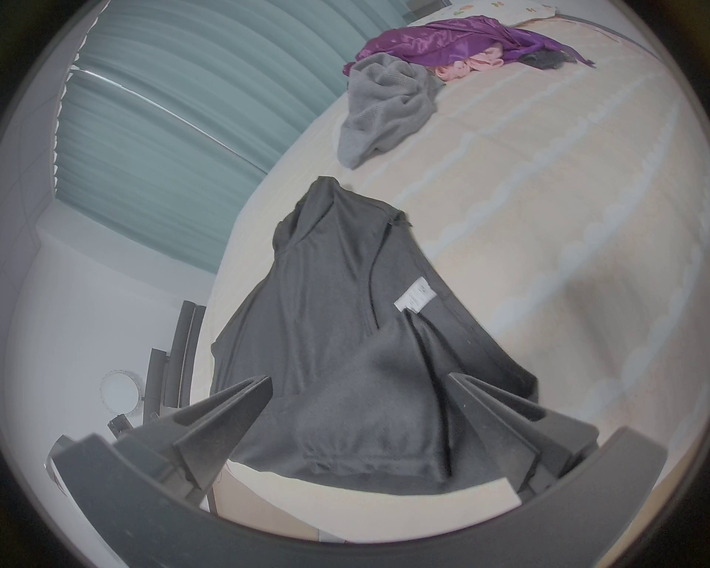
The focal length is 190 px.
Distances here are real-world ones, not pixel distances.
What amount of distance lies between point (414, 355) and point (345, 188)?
0.27 m

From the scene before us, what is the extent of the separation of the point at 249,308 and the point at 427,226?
0.36 meters

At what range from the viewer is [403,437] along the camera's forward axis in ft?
0.34

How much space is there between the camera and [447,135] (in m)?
0.18

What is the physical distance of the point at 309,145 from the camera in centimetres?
62.0

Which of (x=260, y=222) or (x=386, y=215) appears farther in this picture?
(x=260, y=222)

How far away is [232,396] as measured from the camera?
2.46 inches

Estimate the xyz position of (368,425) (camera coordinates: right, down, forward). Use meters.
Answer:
(0.010, 0.106, 0.124)

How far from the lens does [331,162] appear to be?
1.250 feet

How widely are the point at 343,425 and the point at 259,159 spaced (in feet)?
5.61

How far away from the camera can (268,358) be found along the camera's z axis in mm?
259

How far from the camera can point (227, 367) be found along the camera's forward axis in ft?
1.18

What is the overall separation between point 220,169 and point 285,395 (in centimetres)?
178.5

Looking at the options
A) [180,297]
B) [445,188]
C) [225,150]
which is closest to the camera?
[445,188]

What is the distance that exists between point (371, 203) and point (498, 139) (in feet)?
0.52

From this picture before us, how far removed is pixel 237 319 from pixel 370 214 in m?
0.40

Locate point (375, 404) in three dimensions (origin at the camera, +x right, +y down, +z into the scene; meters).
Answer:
(0.016, 0.091, 0.130)

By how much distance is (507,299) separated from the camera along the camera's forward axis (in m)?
0.11

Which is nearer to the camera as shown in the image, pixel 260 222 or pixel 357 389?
pixel 357 389

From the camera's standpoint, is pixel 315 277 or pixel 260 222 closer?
pixel 315 277

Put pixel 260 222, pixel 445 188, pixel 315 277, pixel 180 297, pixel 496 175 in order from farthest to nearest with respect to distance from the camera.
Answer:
pixel 180 297, pixel 260 222, pixel 315 277, pixel 445 188, pixel 496 175

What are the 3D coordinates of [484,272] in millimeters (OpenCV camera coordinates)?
(94, -8, 122)

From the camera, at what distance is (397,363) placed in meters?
0.14
